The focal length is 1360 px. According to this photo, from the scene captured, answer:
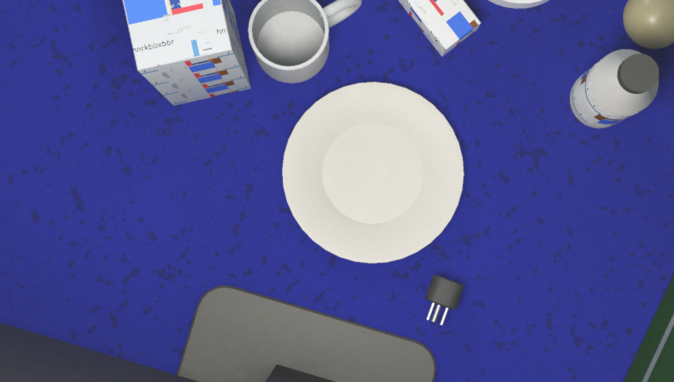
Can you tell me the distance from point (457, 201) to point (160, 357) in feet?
0.976

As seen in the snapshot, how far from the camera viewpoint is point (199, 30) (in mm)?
1005

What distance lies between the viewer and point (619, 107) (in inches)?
43.28

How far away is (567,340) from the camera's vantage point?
1.211 meters

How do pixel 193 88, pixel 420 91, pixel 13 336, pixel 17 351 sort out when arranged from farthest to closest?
pixel 420 91 > pixel 193 88 > pixel 13 336 > pixel 17 351

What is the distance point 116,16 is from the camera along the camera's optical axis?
4.029 ft

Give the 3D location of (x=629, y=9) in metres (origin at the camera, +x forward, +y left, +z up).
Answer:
(1.189, -0.255, 0.158)

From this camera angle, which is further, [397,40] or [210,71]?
[397,40]

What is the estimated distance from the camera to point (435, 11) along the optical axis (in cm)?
119.0

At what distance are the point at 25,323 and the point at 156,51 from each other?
0.337 metres

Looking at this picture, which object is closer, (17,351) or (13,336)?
(17,351)

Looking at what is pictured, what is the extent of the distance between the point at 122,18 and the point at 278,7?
14.6cm

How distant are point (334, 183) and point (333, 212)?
2.7 cm

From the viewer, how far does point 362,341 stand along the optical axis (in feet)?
3.942

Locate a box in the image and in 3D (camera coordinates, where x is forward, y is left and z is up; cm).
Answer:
[187,48], at (100.4, 11.0, 10.5)

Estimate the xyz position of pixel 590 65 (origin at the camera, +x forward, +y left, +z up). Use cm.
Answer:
(122.5, -22.8, 11.3)

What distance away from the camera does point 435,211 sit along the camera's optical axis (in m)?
1.206

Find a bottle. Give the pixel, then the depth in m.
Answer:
(614, 88), 1.085 m

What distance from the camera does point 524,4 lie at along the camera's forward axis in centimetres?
121.0
